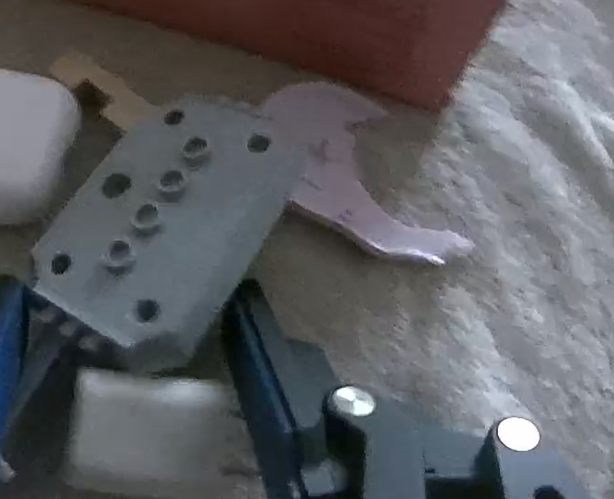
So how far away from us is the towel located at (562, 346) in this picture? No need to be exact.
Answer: That's 15cm.
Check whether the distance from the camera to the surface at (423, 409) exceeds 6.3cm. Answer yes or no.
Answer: yes
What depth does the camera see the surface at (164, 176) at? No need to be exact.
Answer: I'd estimate 12cm.
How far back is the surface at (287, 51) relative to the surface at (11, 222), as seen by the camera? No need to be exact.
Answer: The surface at (287, 51) is 4cm farther back.
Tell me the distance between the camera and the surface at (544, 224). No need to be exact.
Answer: 17cm, roughly.
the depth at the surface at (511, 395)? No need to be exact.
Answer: Its depth is about 14cm.
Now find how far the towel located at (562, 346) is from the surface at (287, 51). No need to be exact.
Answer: approx 12cm
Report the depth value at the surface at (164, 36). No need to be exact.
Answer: Looks like 16cm.
